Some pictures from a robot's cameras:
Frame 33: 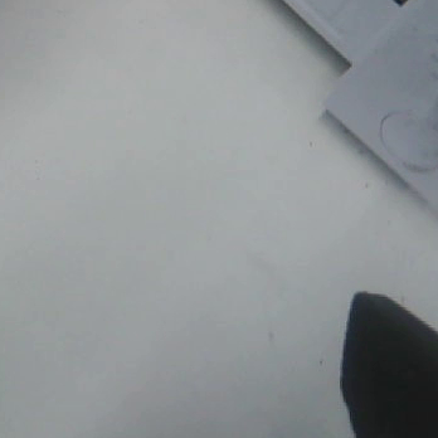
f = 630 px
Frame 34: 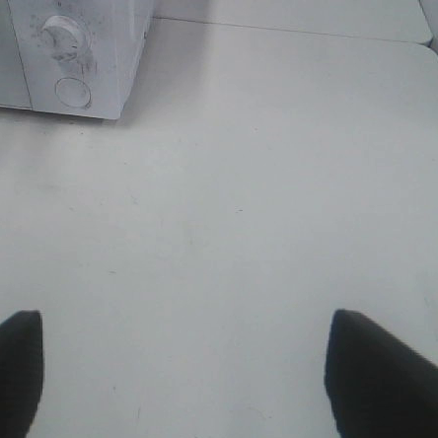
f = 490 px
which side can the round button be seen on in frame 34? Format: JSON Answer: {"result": "left"}
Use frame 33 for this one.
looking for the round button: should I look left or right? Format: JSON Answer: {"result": "right"}
